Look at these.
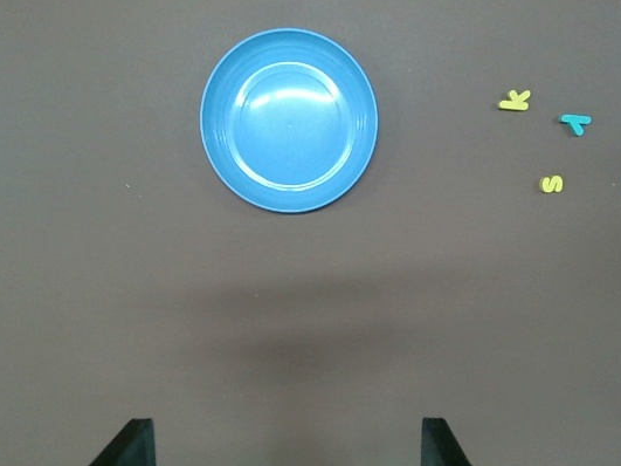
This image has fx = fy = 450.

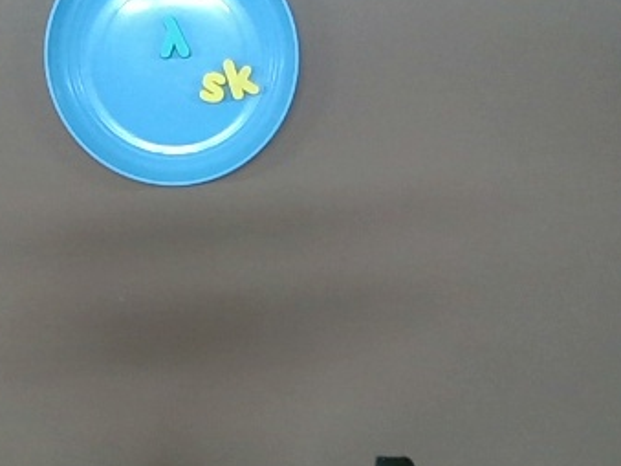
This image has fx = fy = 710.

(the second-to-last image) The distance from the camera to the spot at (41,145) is 533 millimetres.
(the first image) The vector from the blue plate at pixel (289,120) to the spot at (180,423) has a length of 409 millimetres.
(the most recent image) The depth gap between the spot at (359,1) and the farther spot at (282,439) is 87 millimetres.
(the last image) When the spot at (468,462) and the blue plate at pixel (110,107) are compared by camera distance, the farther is the spot at (468,462).
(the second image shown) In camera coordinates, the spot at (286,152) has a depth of 586 millimetres.
